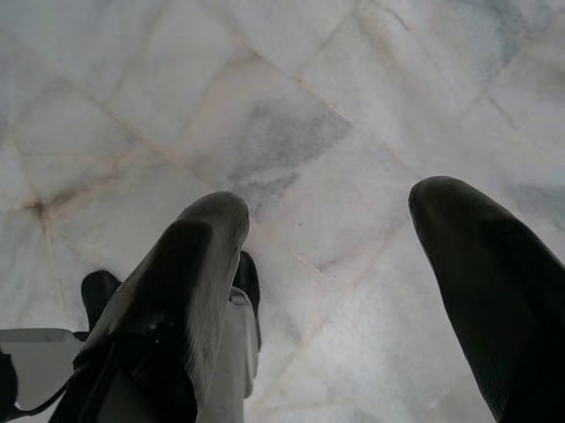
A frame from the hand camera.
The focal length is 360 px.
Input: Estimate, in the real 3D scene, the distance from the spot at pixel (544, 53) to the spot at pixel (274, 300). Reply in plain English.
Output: approx 66.2 cm
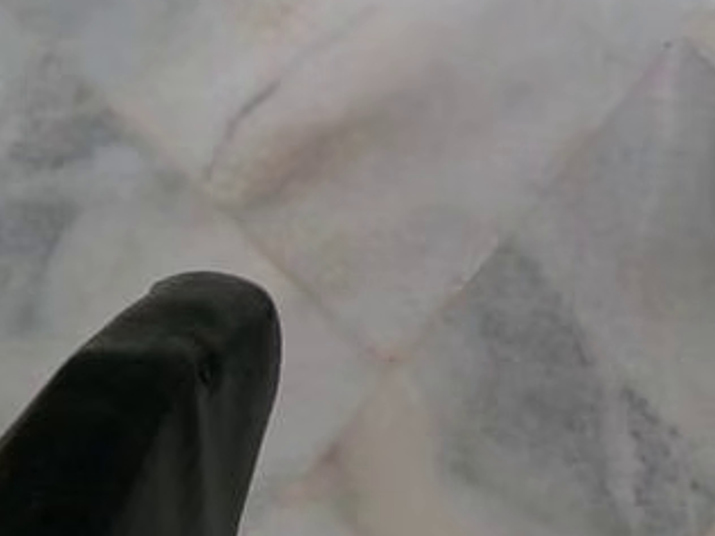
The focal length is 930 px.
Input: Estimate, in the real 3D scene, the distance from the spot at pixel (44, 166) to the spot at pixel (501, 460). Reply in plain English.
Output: approx 40.7 cm
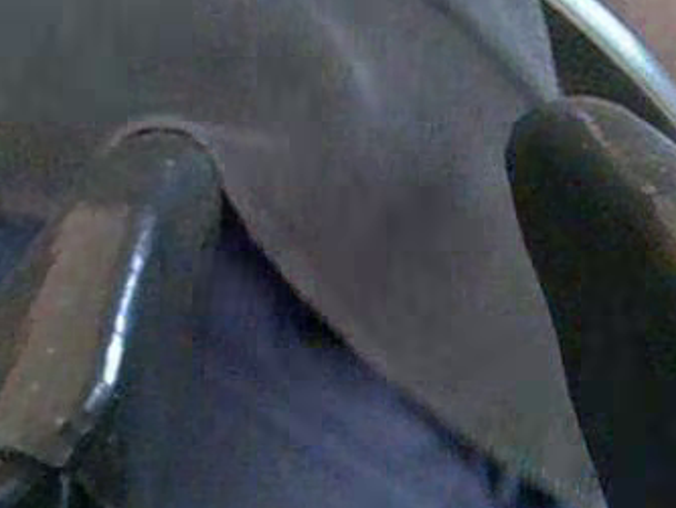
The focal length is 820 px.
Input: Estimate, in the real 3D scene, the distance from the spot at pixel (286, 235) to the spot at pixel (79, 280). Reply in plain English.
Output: approx 4.7 cm
